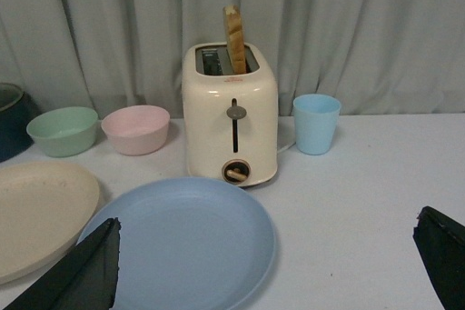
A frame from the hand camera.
> Give the horizontal offset in the image from the fingertips to the blue plate at (198,238). Answer in meters. A rough figure will do. Tell me briefly.
From here, 0.04m to the left.
> How much farther forward along the tool axis is the blue plate at (198,238) than the fingertips? Answer in meters. A rough figure will do. Answer in a sentence.
The blue plate at (198,238) is 0.25m ahead.
> how far is the blue plate at (198,238) off the gripper line vertically in the hand cam
Answer in meters. A rough figure will do. Answer in a sentence.
Offset is 0.26m down.
